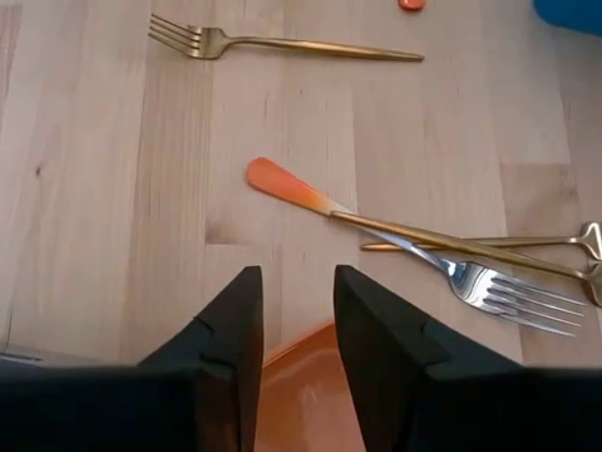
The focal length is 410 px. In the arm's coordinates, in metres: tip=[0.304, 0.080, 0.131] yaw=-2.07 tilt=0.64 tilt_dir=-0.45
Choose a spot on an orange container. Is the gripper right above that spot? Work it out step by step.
Orange container: pixel (297, 376)
Spot straight below the gripper: (282, 322)
Offset right in the image ~ 0.009 m
Offset up in the image ~ -0.031 m
Image right, in the arm's axes = (cos(yaw), sin(yaw)) = (cos(-2.07), sin(-2.07)) = (-0.479, -0.878)
Image up, in the arm's axes = (-sin(yaw), cos(yaw)) = (0.878, -0.479)
Move = offset right * image right + offset up * image up = 0.009 * (-0.479, -0.878) + (-0.031) * (0.878, -0.479) = (-0.032, 0.007) m
New position = tip + move = (0.304, 0.080) + (-0.032, 0.007) = (0.272, 0.087) m
Distance to move = sqrt((-0.032)**2 + 0.007**2) = 0.033 m
Lined up (within 0.02 m)? 0.033 >= 0.02, so no
